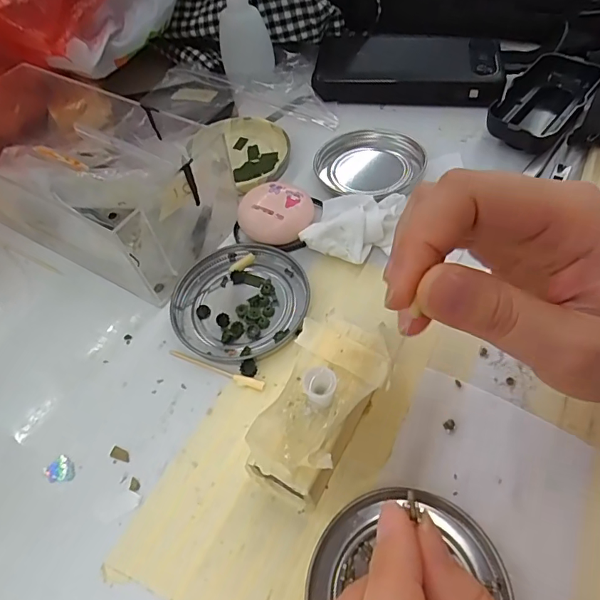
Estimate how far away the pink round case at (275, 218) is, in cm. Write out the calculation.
Opposite edges: (236, 214), (315, 214)
Real size: about 5.1 cm
Apparent size = 315 - 236 = 79 px
Focal length: about 460 px
Distance = focal length * real size / apparent size = 460 * 5.1 / 79 = 29.7 cm
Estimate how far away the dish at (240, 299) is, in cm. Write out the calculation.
Opposite edges: (169, 303), (309, 303)
Real size: about 8.3 cm
Apparent size = 309 - 169 = 140 px
Distance = focal length * real size / apparent size = 460 * 8.3 / 140 = 27.3 cm
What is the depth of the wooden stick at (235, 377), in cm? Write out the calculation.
Opposite edges: (171, 354), (265, 386)
Real size: about 5.4 cm
Apparent size = sqrt((265 - 171)^2 + (386 - 354)^2) = 99 px
Distance = focal length * real size / apparent size = 460 * 5.4 / 99 = 25.1 cm
